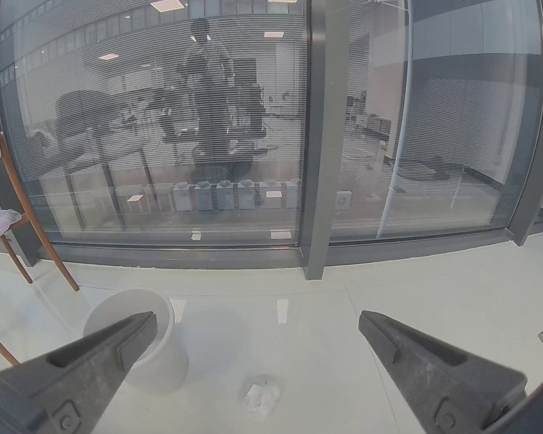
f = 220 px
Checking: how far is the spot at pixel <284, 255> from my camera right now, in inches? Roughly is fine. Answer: 34 in
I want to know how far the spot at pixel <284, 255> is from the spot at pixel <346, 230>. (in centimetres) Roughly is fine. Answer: 29 cm
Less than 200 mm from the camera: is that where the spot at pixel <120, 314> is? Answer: no
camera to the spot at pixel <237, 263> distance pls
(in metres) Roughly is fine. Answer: 0.87 m
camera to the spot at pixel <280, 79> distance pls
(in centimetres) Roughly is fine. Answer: 61 cm
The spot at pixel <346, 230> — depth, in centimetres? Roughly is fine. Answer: 92 cm
